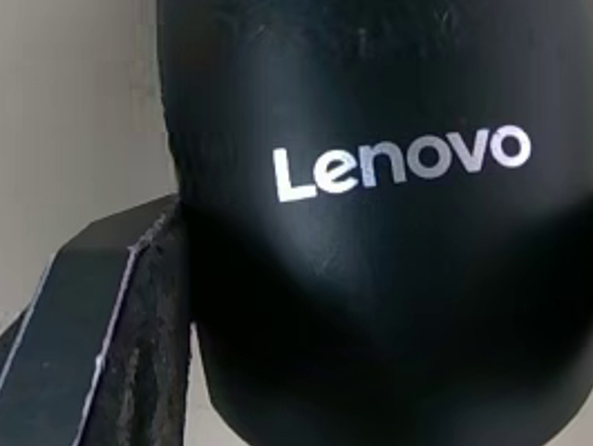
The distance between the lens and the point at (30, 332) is 67 mm.
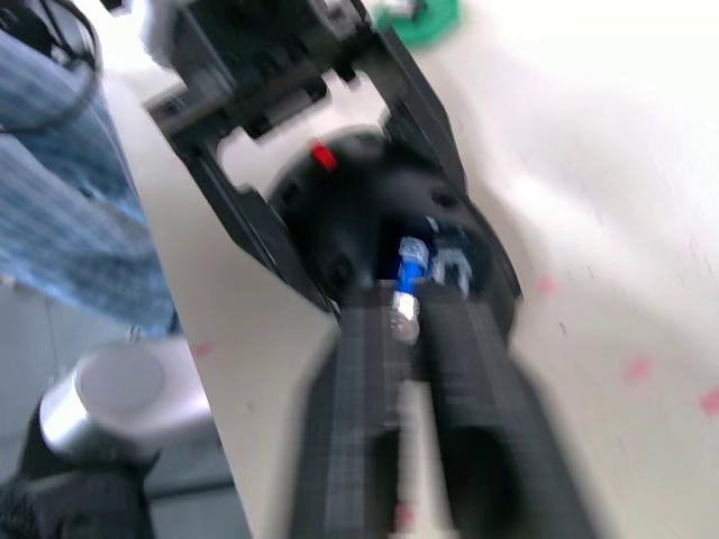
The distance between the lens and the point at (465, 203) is 145 mm.
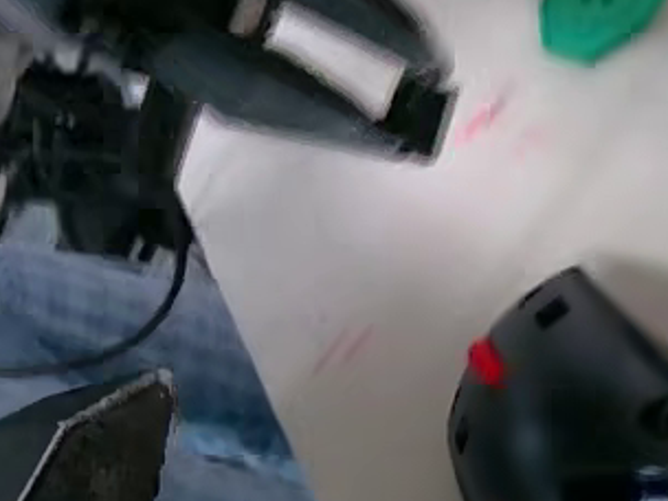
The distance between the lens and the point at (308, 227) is 342 mm.
